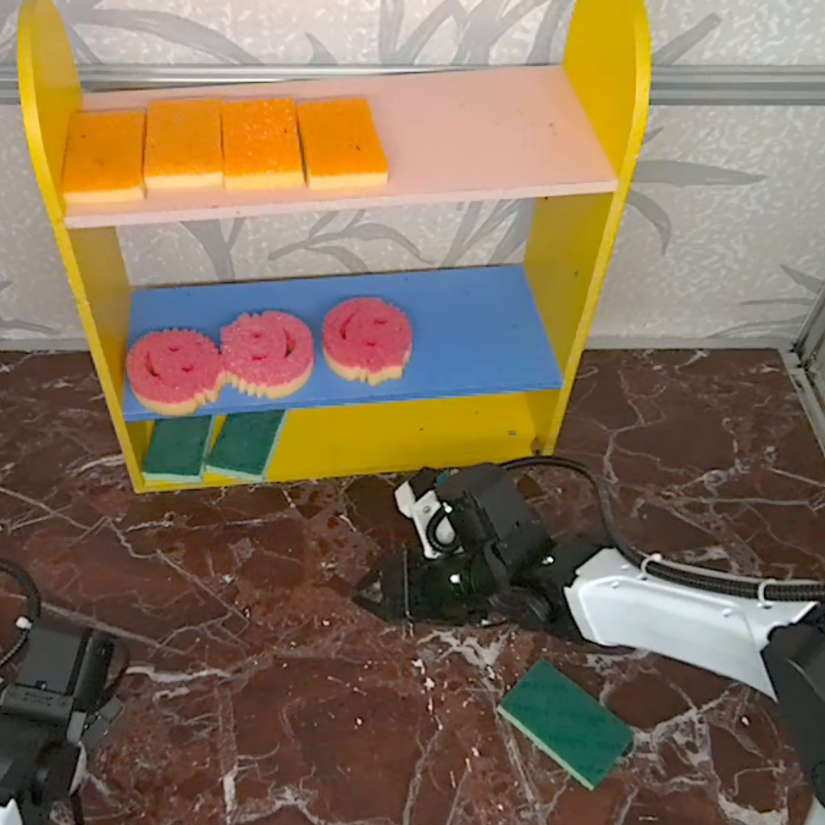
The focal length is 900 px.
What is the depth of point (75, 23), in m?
0.93
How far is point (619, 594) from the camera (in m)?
0.63
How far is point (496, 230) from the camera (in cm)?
115.3
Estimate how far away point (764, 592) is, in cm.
53.8
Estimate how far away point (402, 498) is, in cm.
89.1
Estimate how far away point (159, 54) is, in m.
0.96
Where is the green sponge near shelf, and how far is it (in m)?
(175, 449), 1.092 m
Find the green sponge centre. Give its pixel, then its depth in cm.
(239, 444), 109.7 cm
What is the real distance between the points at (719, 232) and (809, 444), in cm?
29.4
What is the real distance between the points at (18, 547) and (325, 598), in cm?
36.0
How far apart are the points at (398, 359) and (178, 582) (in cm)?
35.0
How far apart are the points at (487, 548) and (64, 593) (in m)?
0.51
